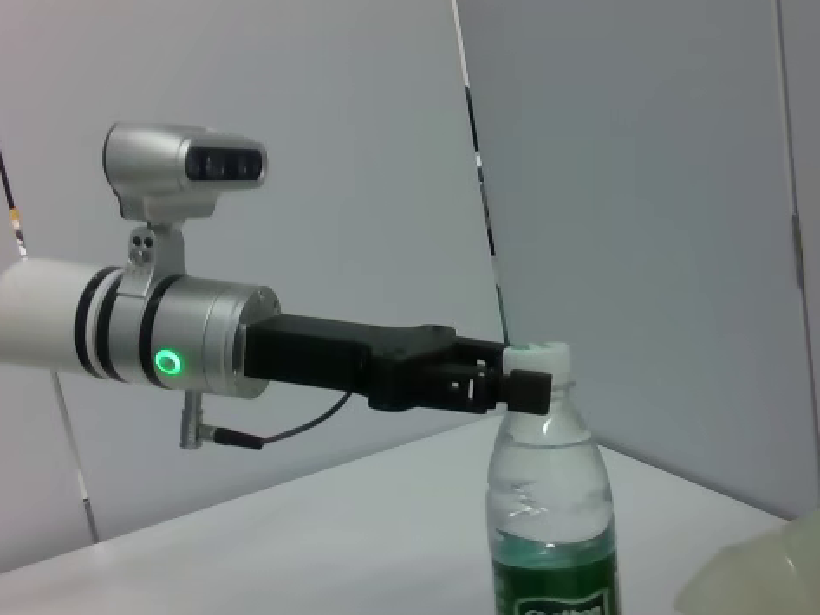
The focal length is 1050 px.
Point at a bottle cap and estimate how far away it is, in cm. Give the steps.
Location: (548, 359)
Edges: (503, 364), (571, 364)
Apparent span = 571 - 503 = 68 px
True span ≈ 3.1 cm
Distance = focal length * true span / apparent span = 1050 * 3.1 / 68 = 47.9 cm
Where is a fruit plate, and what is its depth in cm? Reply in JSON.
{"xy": [784, 610], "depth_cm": 55.1}
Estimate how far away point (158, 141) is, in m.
0.51
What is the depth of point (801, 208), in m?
0.64
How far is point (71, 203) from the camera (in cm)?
83.4
